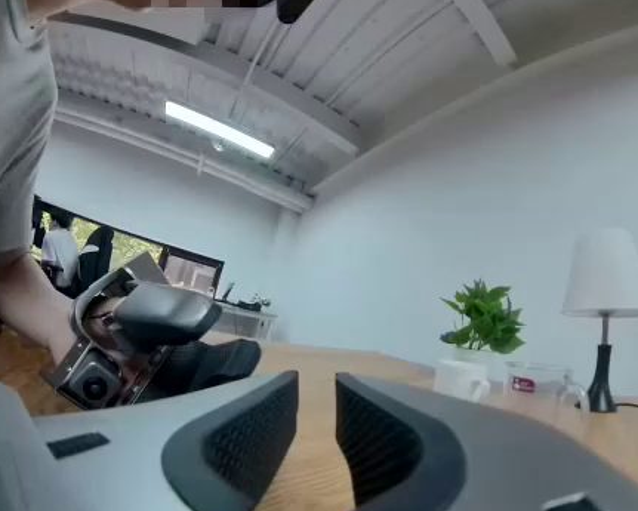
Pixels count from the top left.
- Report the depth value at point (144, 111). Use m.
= 2.45
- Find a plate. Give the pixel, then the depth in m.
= Not in the image
